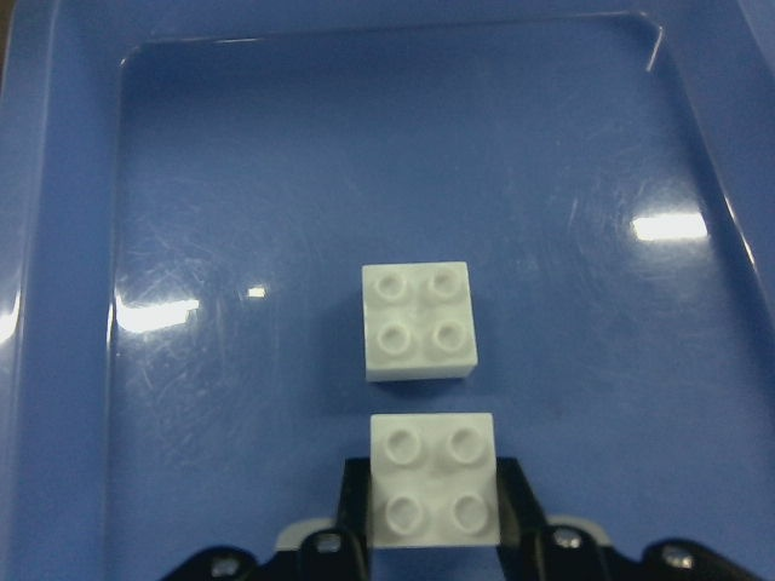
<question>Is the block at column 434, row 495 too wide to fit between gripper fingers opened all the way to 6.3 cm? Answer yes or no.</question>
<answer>no</answer>
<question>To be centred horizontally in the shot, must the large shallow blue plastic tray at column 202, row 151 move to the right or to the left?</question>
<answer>right</answer>
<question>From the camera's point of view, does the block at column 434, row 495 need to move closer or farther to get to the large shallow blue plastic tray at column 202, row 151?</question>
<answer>farther</answer>
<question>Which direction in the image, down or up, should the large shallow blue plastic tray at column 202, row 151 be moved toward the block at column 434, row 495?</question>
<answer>down</answer>
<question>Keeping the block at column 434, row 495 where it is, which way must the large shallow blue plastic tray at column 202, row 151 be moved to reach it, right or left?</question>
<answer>right</answer>
